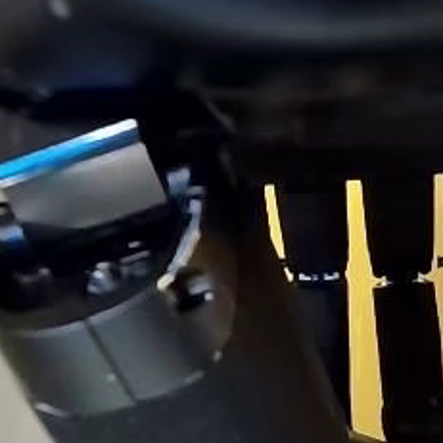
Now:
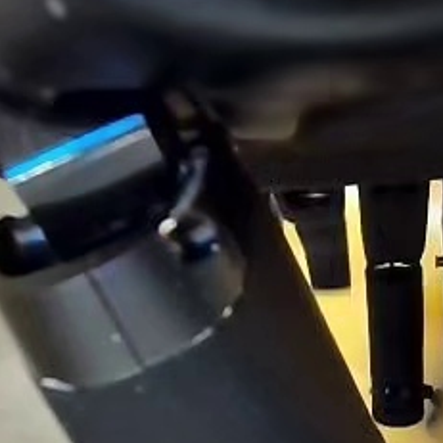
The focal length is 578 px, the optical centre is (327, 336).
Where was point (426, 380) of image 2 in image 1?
hidden
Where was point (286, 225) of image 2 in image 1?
out of view
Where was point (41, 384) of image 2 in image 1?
on the gripper
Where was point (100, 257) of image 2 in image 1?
on the gripper
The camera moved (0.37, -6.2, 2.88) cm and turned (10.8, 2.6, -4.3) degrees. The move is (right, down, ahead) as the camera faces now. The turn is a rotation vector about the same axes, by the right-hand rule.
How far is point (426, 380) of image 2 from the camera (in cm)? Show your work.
Same point in image 1: hidden, so can't triangulate
Estimated depth ≈ 16.8 cm
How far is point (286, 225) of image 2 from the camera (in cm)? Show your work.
Same point in image 1: out of view, so can't triangulate
Estimated depth ≈ 17.7 cm
